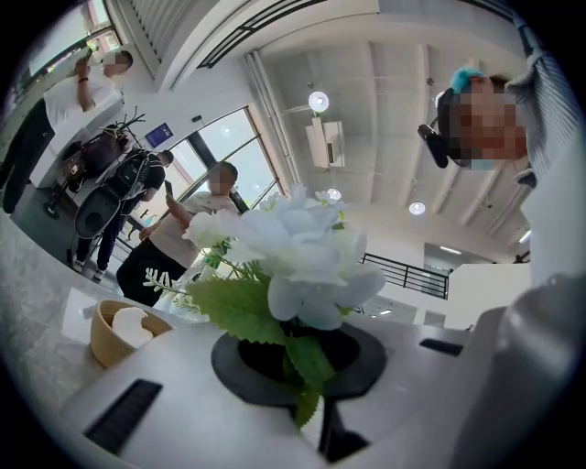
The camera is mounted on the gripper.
Prompt: please estimate depth for pixel (401, 125)
Response: About 9.4 feet

Prompt: Camera-to-pixel (402, 289) range?
Response: About 11.2 feet

Prompt: quick q: pixel (192, 173) farther from cam than pixel (279, 122)? Yes or no?
Response: No

Prompt: For this image, determine the depth of pixel (385, 294).
Response: About 11.6 feet

